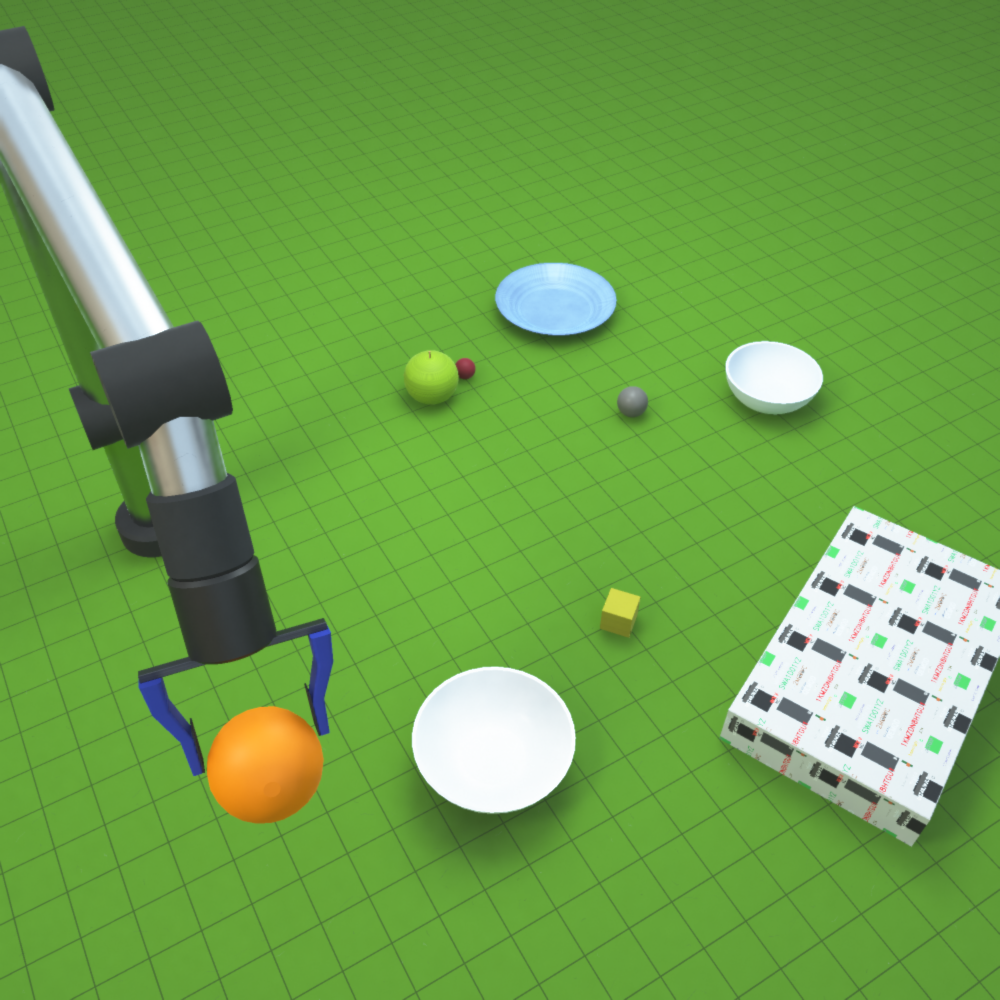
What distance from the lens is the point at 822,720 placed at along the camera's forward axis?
3.134 feet

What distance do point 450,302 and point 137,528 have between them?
1.897 feet

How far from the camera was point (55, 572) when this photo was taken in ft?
3.743

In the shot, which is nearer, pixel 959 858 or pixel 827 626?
pixel 959 858

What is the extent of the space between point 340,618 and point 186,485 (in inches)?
17.84

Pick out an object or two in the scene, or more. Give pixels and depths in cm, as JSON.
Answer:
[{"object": "box", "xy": [875, 674], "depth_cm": 99.0}, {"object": "ball", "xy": [465, 368], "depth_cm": 134.9}]

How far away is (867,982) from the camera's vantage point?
0.849m

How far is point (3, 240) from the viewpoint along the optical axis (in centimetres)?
159.0

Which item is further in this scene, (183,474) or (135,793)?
(135,793)

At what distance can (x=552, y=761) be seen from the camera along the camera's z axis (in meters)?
0.968

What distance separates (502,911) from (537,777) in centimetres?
12.7

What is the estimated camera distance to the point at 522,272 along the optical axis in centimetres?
150.2

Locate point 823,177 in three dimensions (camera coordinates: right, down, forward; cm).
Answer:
(55.0, -54.9, 173.3)

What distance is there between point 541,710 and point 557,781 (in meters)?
0.090

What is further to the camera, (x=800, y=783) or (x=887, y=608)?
(x=887, y=608)

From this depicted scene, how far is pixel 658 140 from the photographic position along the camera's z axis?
181.7cm

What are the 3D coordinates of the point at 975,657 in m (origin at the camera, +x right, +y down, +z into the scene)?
(0.469, 0.155, 1.004)

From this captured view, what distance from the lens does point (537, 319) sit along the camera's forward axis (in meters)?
1.454
